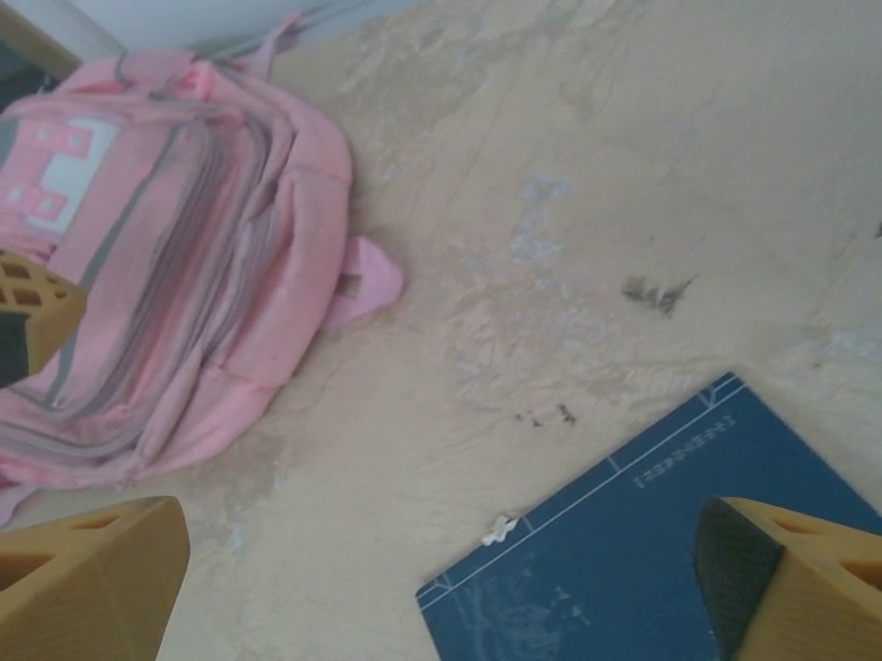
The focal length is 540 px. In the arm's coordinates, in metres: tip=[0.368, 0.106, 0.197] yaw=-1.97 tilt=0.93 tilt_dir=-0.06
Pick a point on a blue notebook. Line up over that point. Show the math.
Blue notebook: pixel (648, 565)
Spot straight below the gripper: (599, 540)
Error right in the picture: about 0.020 m
Error up in the picture: about -0.010 m
Picture right, in the arm's axes = (cos(yaw), sin(yaw)) = (cos(-1.97), sin(-1.97)) = (-0.389, -0.921)
Picture up, in the arm's axes = (-sin(yaw), cos(yaw)) = (0.921, -0.389)
Move = error right * picture right + error up * picture up = 0.020 * (-0.389, -0.921) + (-0.010) * (0.921, -0.389) = (-0.017, -0.015) m
New position = tip + move = (0.368, 0.106) + (-0.017, -0.015) = (0.351, 0.091) m
Distance to move = sqrt((-0.017)^2 + (-0.015)^2) = 0.023 m
Lined up to begin with (within 0.02 m)? 0.023 >= 0.02, so no
